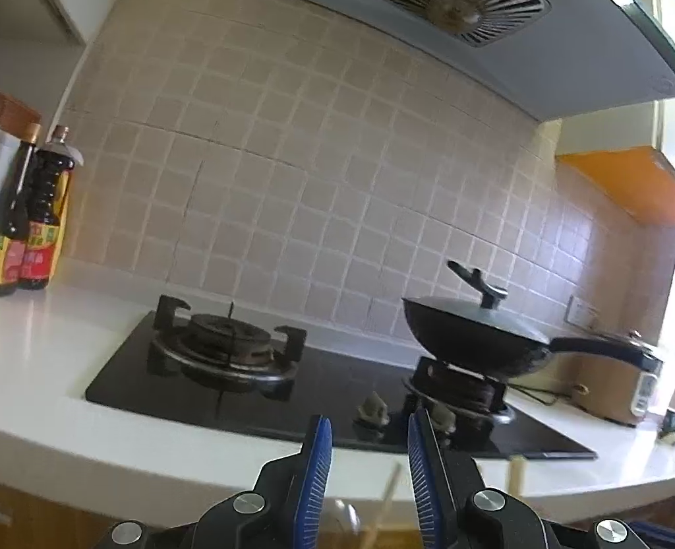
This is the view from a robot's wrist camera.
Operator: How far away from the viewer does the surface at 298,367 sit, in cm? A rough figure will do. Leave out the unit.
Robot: 63
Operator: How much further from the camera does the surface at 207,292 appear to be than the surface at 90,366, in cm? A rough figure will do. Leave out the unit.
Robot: 45
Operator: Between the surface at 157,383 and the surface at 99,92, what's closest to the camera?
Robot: surface at 157,383
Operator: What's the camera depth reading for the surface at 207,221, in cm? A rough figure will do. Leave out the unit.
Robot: 82
